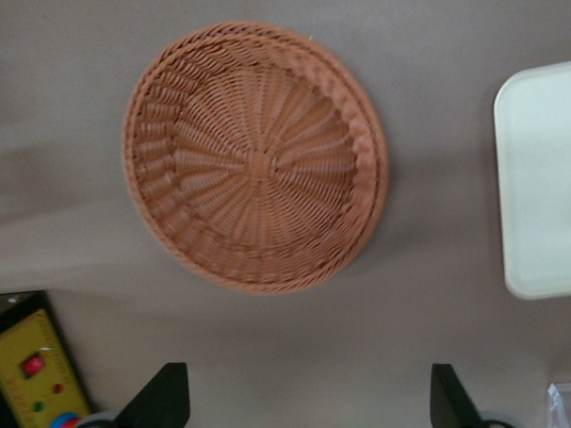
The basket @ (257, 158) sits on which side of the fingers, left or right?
left
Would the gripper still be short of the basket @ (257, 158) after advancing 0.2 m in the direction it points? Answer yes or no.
yes
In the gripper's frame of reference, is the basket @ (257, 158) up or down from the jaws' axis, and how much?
up: 0.091 m
